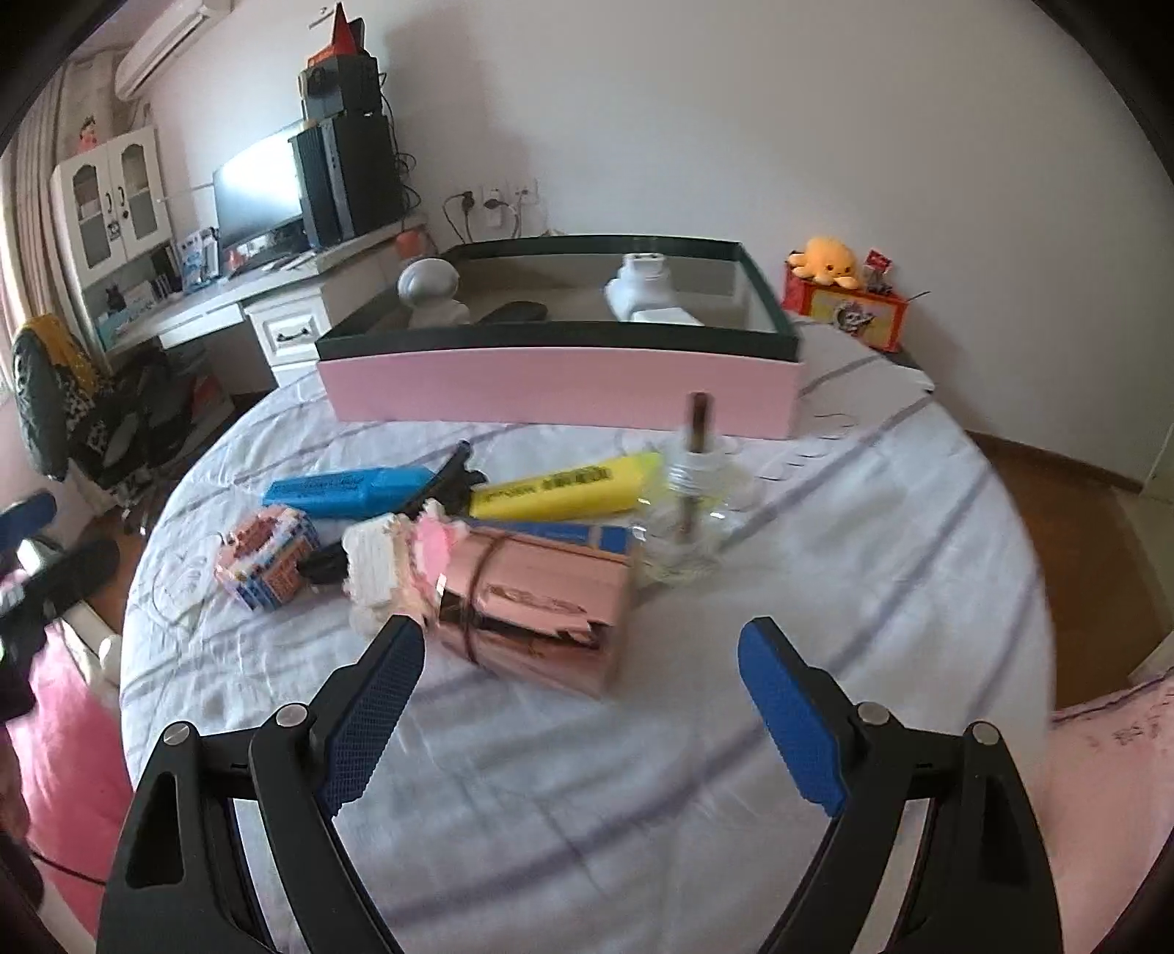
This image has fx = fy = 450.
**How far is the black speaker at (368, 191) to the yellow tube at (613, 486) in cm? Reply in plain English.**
About 126.7 cm apart.

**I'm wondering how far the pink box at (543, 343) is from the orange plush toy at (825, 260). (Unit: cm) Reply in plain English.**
Looks like 108.2 cm.

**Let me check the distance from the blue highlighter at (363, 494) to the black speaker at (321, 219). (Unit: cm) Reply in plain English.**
Looks like 117.4 cm.

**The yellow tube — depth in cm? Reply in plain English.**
I'd estimate 18.8 cm.

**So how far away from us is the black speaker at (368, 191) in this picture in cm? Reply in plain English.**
92.7 cm.

